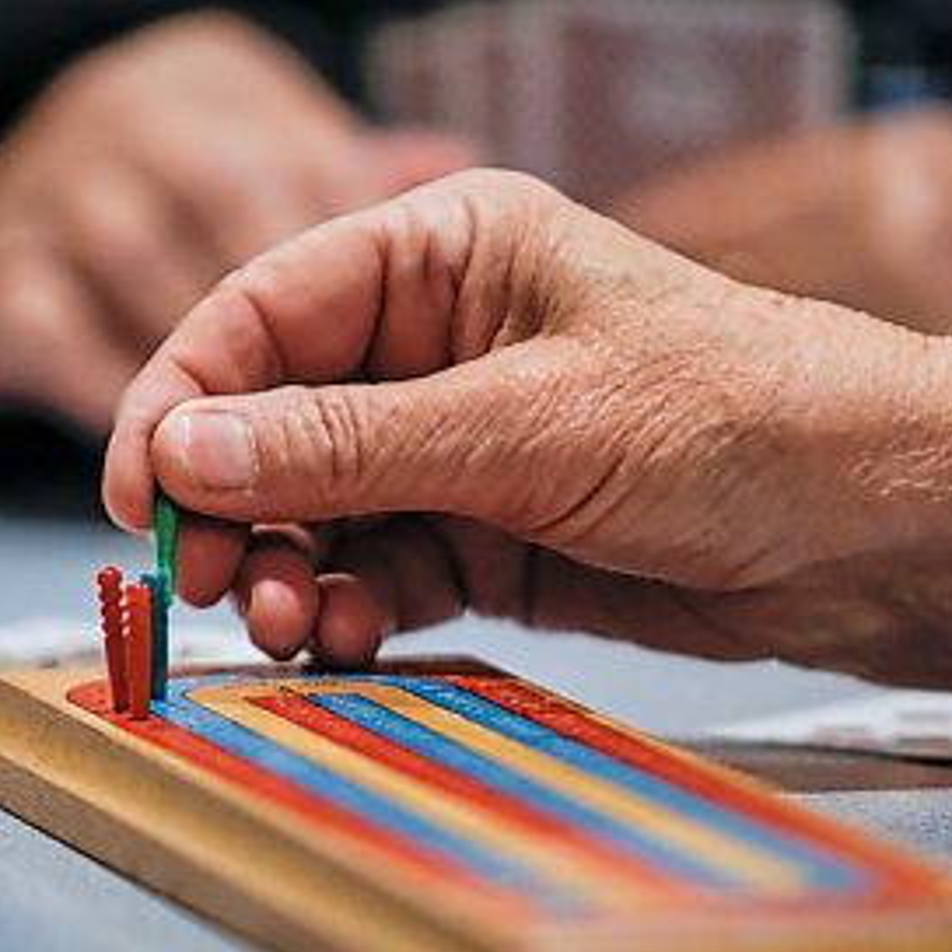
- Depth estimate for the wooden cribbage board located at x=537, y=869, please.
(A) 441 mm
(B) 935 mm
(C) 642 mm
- (C) 642 mm
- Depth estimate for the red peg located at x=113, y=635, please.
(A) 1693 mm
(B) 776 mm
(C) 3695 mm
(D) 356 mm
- (B) 776 mm
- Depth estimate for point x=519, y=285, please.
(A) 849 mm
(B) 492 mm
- (A) 849 mm
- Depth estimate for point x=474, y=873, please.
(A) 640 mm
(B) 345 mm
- (A) 640 mm
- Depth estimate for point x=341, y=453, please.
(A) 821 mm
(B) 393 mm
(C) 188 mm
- (A) 821 mm
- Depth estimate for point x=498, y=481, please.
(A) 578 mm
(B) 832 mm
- (B) 832 mm
